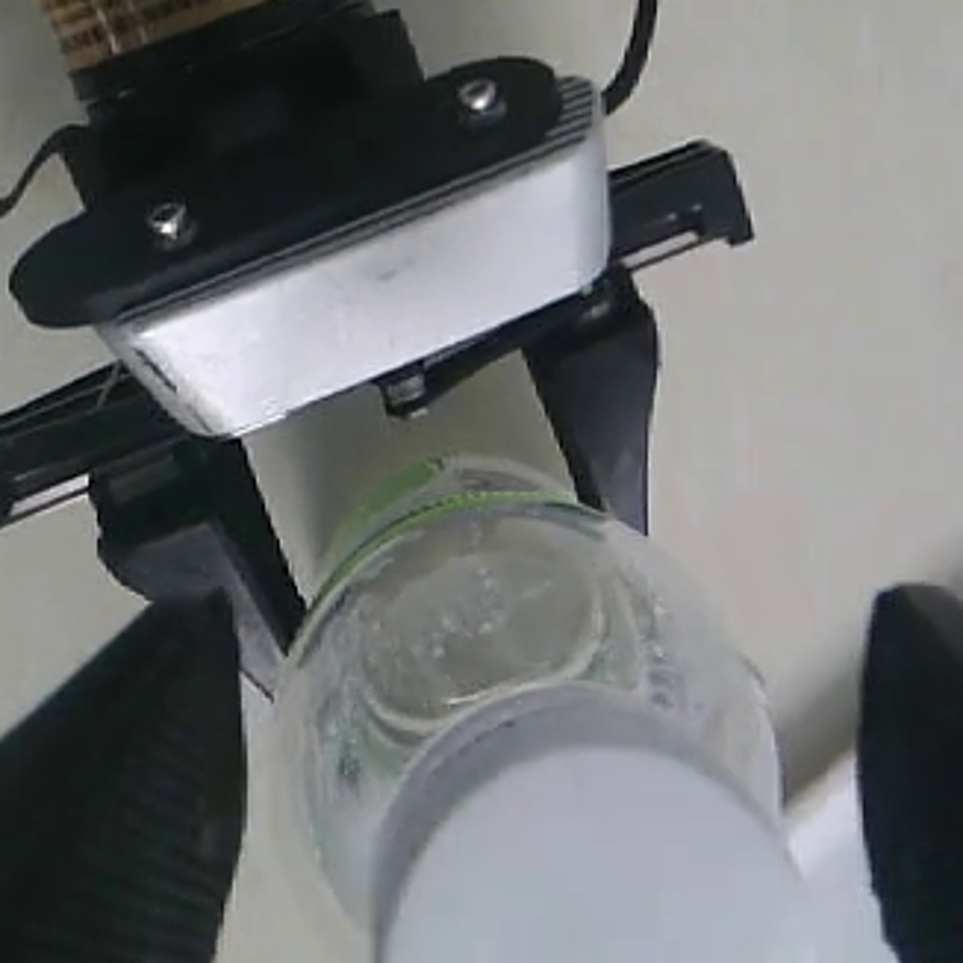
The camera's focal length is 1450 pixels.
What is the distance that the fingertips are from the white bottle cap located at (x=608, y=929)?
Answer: 0.023m.
